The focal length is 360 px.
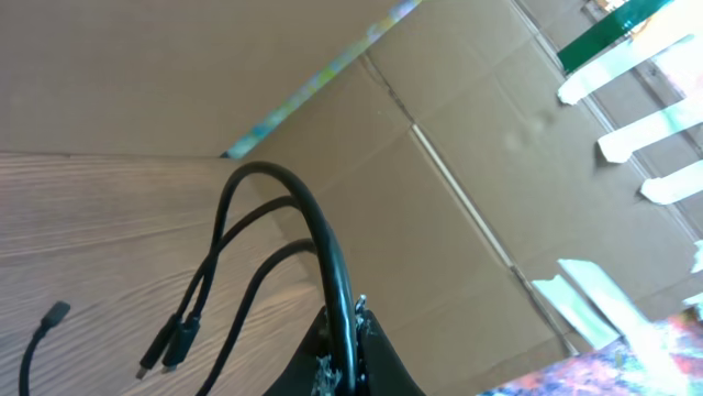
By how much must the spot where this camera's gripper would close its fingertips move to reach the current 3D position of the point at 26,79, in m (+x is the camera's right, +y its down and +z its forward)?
(-0.394, -0.178, 0.334)

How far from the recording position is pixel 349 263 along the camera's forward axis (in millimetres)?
901

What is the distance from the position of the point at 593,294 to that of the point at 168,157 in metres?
0.93

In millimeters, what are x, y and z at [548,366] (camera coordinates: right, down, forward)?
(418, 358, 754)

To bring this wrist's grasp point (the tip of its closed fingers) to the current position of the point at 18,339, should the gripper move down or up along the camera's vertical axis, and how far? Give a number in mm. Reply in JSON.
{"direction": "down", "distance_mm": 126}

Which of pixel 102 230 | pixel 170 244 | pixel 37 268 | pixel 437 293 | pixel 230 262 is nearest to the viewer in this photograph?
pixel 37 268

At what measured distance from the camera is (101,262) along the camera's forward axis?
0.53 m

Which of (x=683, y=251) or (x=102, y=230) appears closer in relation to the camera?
(x=102, y=230)

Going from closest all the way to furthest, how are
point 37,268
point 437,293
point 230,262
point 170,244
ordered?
point 37,268
point 170,244
point 230,262
point 437,293

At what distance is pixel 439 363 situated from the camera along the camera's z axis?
0.83 metres

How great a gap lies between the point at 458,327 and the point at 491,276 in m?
0.14

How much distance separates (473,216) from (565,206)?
0.18m

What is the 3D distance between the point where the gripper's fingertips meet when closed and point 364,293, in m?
0.82

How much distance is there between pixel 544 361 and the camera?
75.5cm

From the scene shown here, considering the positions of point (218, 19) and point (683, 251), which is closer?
point (218, 19)

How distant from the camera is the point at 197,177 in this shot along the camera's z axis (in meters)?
0.81

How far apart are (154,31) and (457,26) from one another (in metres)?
0.60

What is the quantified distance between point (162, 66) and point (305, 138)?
1.380ft

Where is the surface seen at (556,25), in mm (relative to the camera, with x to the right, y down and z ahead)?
(414, -351, 719)

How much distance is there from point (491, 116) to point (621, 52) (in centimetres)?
25.8

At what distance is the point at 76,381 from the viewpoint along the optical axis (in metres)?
0.42

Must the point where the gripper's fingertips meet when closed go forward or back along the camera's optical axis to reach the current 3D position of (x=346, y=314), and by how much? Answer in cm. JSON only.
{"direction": "back", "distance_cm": 2.1}

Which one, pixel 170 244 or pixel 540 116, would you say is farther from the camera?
pixel 540 116

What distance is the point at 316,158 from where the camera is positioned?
914 mm

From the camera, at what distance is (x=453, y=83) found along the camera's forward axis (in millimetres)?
793

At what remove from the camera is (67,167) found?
56.7 cm

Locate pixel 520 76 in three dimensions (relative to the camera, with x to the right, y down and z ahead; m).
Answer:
(0.352, -0.257, 0.746)
